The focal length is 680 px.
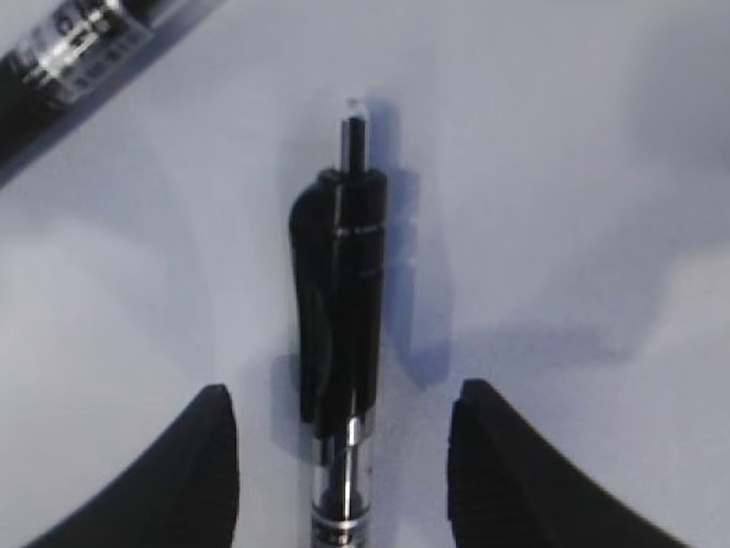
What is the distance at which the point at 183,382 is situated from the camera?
5.15 inches

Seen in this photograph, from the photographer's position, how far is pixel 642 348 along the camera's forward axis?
0.126 metres

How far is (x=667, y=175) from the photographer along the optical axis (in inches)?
4.51

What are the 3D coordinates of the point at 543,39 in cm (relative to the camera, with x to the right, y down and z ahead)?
(2.8, -3.6, 10.7)

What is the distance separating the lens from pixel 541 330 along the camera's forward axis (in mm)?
125

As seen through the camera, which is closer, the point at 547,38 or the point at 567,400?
the point at 547,38

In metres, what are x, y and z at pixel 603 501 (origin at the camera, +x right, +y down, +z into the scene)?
(0.028, 0.027, 0.082)

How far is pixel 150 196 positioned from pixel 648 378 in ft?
0.313

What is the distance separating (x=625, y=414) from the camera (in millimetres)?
132

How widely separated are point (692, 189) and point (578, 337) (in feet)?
0.104

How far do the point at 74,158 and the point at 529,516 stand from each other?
9.0 cm

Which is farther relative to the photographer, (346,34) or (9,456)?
(9,456)

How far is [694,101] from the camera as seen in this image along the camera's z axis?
11.0 centimetres

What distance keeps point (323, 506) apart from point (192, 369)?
1.40 inches

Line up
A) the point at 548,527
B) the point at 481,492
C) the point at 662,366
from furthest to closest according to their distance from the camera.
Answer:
the point at 662,366 → the point at 481,492 → the point at 548,527

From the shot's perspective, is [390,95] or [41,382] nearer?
[390,95]

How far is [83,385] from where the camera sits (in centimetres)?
13.2

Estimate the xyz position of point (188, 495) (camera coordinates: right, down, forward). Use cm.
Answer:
(-2.2, 2.8, 8.8)

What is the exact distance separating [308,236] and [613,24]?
2.25 inches

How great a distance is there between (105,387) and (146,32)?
0.223ft

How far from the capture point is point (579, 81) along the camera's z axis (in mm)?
109

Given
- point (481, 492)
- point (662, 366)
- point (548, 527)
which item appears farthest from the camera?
point (662, 366)

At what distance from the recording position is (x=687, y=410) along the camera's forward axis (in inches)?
5.16
